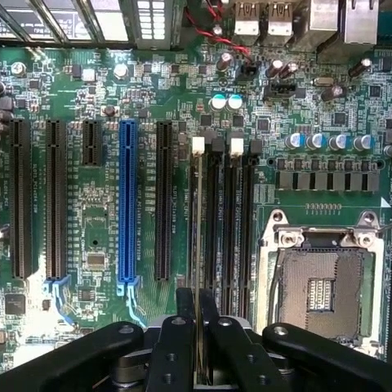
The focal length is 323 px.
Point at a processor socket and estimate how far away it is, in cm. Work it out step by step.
Position in the image: (322, 287)
Endpoints: (258, 278), (382, 283)
Span in pixels = sqrt((382 - 258)^2 + (283 - 278)^2) = 124 px
Actual span ≈ 7.7 cm
Depth = focal length * actual span / span in pixels = 323 * 7.7 / 124 = 20.1 cm
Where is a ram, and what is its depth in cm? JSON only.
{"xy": [196, 221], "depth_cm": 18.9}
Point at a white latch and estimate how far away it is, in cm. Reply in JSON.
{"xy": [198, 144], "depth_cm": 17.0}
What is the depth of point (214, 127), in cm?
18.8
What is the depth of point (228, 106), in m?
0.182
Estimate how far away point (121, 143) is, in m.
0.178
